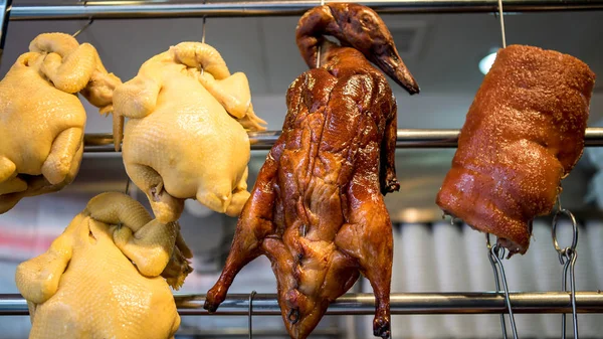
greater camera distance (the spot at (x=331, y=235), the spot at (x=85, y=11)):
the spot at (x=85, y=11)
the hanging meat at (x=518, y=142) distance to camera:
916mm
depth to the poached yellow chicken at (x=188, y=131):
854mm
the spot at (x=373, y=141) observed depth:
860mm
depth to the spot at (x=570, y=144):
940mm
